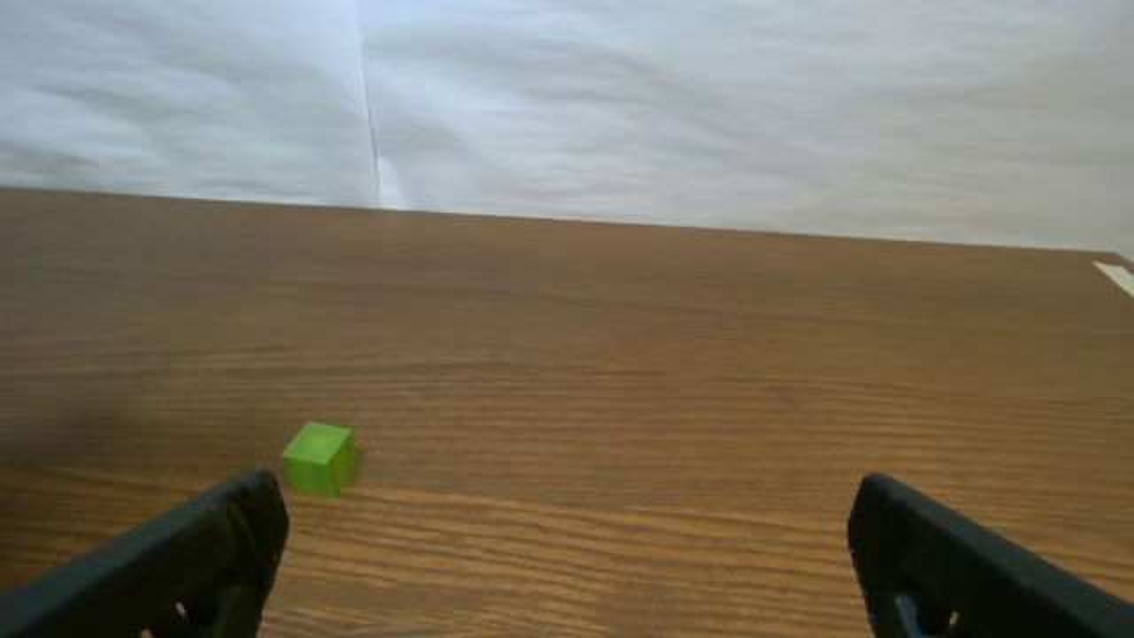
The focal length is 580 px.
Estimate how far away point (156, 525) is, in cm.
7.4
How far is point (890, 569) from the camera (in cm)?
8.6
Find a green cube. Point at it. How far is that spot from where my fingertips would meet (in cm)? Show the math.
Where the fingertips would meet: pixel (570, 496), depth ≈ 9.8 cm
Green cube: pixel (321, 454), depth ≈ 29.9 cm
Ahead = object depth - fingertip depth = 29.9 - 9.8 = 20.1 cm
Right of the fingertips ≈ -12.8 cm
Down from the fingertips ≈ 3.8 cm
Total distance = √(ahead² + right² + down²) = √(20.1² + (-12.8)² + 3.8²) = 24.1 cm
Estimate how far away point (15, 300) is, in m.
0.457
